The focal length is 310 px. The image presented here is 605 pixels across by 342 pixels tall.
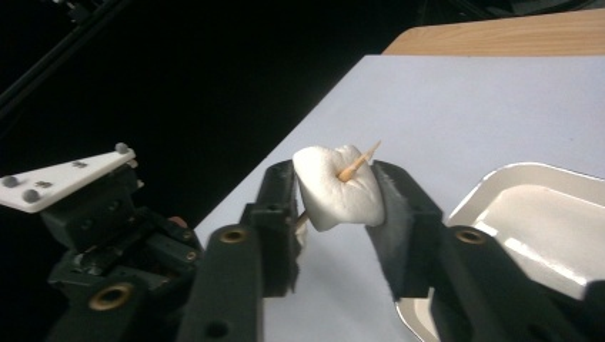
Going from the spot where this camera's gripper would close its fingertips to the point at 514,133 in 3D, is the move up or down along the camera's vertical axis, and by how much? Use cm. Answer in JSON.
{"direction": "up", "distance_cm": 3.9}

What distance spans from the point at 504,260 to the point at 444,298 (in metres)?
0.02

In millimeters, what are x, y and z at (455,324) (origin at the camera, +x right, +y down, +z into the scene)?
(32, 32, 64)

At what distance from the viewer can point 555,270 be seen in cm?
18.9

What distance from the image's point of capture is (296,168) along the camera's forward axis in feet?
0.35

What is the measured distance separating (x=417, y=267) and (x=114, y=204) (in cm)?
19.7

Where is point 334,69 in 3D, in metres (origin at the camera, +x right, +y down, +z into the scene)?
(0.106, -0.331, 1.010)

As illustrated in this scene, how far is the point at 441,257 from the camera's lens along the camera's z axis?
0.232 feet

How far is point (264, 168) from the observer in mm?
494

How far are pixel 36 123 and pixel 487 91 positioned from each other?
3.203 ft

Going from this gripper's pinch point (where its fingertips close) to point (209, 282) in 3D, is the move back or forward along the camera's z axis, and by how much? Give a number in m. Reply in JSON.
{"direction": "back", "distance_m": 0.056}

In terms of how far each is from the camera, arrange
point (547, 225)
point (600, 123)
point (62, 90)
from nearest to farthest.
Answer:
point (547, 225)
point (600, 123)
point (62, 90)

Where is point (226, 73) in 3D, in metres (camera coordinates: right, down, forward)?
(-0.217, -0.278, 0.885)

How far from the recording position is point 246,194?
0.48 meters

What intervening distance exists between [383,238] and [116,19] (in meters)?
0.92

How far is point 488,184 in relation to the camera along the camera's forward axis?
236mm

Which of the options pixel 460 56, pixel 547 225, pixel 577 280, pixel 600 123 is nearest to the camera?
pixel 577 280

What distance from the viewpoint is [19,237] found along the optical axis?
80.9 centimetres

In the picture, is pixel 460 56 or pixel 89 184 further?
pixel 460 56

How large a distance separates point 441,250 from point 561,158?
0.23 m

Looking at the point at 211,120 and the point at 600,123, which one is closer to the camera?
the point at 600,123

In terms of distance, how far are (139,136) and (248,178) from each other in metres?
0.52

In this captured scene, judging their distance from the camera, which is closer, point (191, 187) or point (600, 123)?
point (600, 123)

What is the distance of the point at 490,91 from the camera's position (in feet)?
1.05

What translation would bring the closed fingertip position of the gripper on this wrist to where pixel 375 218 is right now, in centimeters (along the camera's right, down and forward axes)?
(1.4, 0.8, -1.8)

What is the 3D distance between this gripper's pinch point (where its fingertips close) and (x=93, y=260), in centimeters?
16.2

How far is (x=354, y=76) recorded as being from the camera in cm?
52.3
